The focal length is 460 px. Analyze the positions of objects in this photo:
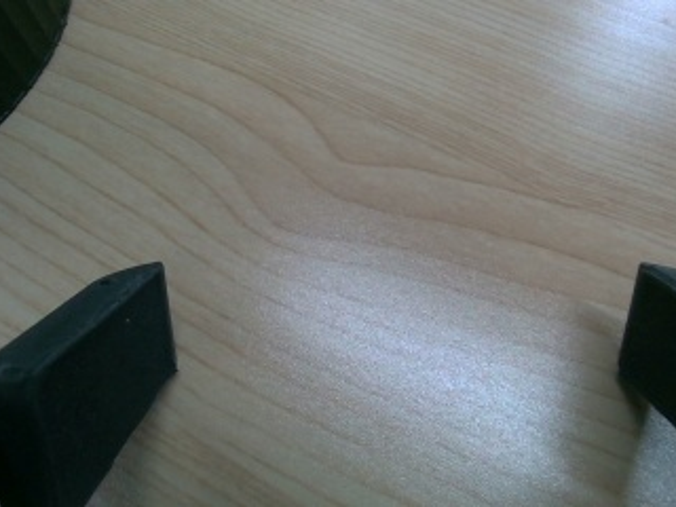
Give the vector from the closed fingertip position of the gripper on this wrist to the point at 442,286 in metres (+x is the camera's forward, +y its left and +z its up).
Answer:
(-0.001, -0.013, -0.002)

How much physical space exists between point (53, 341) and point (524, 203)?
0.107m

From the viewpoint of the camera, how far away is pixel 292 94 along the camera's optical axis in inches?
5.35

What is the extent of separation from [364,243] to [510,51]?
80 millimetres

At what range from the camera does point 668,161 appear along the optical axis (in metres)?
0.122

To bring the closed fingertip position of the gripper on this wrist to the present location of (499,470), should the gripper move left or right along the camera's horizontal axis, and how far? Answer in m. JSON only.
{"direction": "right", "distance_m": 0.021}

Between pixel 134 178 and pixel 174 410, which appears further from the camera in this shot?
pixel 134 178

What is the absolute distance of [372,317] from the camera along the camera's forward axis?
108mm

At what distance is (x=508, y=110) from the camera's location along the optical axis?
13.1 centimetres

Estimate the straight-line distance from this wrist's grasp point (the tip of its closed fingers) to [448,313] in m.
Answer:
0.016

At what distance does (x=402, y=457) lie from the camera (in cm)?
9.7

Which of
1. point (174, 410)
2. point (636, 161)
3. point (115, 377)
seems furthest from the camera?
point (636, 161)

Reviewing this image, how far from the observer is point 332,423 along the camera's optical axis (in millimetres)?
100

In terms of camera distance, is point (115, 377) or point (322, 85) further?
point (322, 85)

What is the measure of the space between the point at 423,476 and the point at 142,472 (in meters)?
0.059

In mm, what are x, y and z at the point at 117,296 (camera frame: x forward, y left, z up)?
(74, 35, -7)

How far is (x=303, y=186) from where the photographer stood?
0.403 ft

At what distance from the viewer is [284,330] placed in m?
0.108

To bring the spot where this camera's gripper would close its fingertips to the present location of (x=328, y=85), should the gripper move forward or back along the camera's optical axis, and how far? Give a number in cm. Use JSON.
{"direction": "forward", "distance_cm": 2.5}

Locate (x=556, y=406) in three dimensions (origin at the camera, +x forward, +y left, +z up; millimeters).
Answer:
(100, -48, -34)

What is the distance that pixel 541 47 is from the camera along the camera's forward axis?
140 millimetres

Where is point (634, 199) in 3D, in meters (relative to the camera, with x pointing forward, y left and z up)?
(0.118, -0.079, 0.014)

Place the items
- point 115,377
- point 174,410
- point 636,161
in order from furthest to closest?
point 636,161
point 174,410
point 115,377

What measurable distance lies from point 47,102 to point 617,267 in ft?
0.540

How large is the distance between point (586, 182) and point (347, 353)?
0.258ft

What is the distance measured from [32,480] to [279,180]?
3.31 inches

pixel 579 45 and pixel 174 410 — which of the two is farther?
pixel 579 45
